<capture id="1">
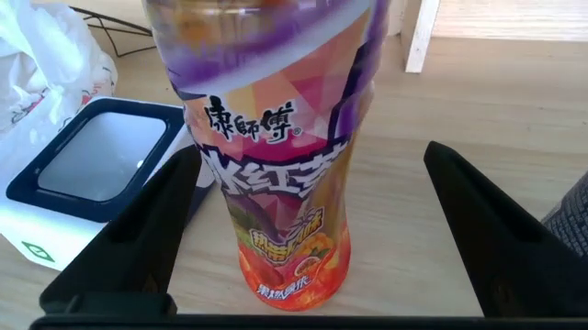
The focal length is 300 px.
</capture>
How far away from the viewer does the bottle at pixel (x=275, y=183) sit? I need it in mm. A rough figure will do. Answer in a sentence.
The estimated depth of the bottle at pixel (x=275, y=183) from the camera is 89 millimetres.
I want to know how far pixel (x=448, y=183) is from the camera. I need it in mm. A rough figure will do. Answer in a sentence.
Pixel (x=448, y=183) has a depth from the camera of 106 millimetres.
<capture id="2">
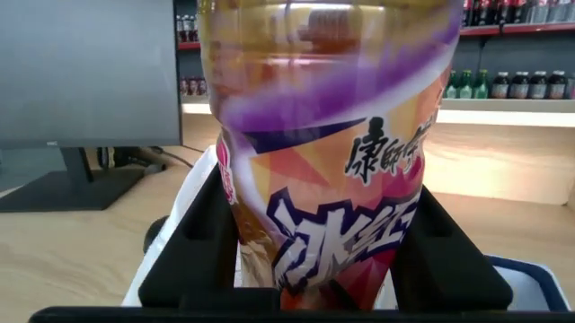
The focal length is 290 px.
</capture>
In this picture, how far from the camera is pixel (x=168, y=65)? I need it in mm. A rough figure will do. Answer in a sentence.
In this image, the depth of pixel (x=168, y=65) is roughly 518 millimetres.
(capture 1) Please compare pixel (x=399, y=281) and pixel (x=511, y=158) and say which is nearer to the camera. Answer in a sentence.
Out of pixel (x=399, y=281) and pixel (x=511, y=158), closest to the camera is pixel (x=399, y=281).
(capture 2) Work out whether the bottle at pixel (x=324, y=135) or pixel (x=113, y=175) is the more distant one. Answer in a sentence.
When the bottle at pixel (x=324, y=135) and pixel (x=113, y=175) are compared by camera distance, the farther is pixel (x=113, y=175).
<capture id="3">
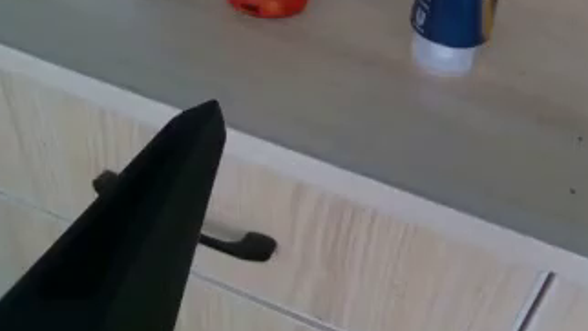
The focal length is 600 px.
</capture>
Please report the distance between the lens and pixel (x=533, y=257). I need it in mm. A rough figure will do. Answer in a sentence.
Pixel (x=533, y=257) is at a depth of 303 millimetres.
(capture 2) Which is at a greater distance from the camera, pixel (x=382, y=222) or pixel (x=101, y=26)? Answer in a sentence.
Given pixel (x=382, y=222) and pixel (x=101, y=26), the farther one from the lens is pixel (x=101, y=26).
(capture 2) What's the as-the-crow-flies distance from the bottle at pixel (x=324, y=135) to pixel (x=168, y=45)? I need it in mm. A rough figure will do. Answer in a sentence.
Measured in 3D, the distance from the bottle at pixel (x=324, y=135) to pixel (x=168, y=45) is 541 millimetres.
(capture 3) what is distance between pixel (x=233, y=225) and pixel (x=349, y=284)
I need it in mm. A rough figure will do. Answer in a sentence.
Measured in 3D, the distance from pixel (x=233, y=225) to pixel (x=349, y=284) is 83 millimetres.
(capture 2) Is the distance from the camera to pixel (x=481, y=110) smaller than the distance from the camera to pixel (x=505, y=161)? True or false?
True
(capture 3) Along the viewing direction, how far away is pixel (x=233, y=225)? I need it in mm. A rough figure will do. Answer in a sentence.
Pixel (x=233, y=225) lies at roughly 396 millimetres from the camera.
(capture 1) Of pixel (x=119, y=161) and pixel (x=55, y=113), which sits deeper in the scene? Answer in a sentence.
Comparing pixel (x=55, y=113) and pixel (x=119, y=161), the more distant object is pixel (x=55, y=113).
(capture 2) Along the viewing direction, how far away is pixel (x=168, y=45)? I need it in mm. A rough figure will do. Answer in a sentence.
The estimated depth of pixel (x=168, y=45) from the camera is 515 millimetres.
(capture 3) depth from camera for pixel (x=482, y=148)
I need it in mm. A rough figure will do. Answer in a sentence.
The image puts pixel (x=482, y=148) at a depth of 352 millimetres.
